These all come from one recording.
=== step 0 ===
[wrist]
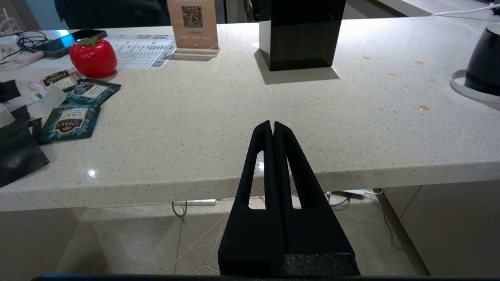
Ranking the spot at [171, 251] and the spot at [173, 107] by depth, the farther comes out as the spot at [171, 251].
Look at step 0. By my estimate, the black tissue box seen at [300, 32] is 18 inches from the camera.
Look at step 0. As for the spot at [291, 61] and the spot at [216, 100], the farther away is the spot at [291, 61].
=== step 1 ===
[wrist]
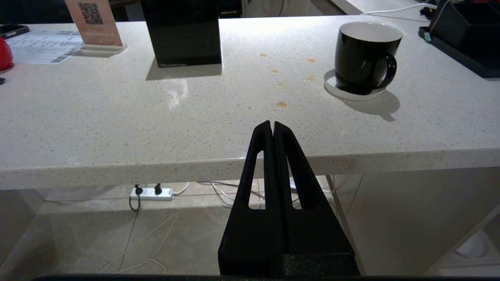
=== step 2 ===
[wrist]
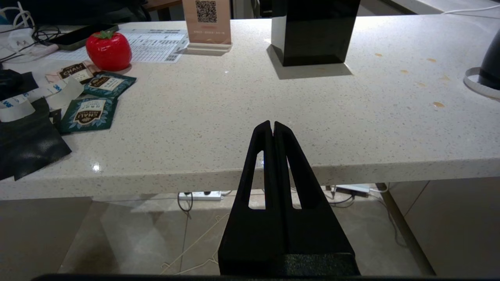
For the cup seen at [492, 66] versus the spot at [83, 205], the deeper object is the spot at [83, 205].
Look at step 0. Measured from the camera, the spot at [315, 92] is 18 inches away.
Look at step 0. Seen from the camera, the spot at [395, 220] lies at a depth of 46 inches.
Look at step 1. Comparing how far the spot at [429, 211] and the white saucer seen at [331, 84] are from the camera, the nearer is the white saucer seen at [331, 84].
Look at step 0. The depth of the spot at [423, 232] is 38 inches.
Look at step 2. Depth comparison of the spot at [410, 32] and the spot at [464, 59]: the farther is the spot at [410, 32].
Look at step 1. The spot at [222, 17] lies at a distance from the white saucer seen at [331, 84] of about 52 inches.
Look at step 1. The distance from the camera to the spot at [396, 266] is 30 inches.
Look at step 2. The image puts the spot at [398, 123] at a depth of 15 inches.
